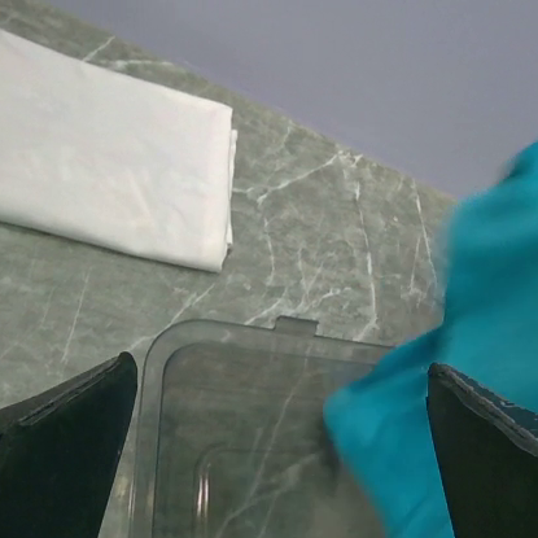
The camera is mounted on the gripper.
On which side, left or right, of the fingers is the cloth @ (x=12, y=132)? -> Left.
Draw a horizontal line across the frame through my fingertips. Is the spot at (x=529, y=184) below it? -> No.
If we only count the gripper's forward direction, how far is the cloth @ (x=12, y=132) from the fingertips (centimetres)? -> Approximately 31.1 cm.
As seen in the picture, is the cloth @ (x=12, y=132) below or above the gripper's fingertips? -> Above.
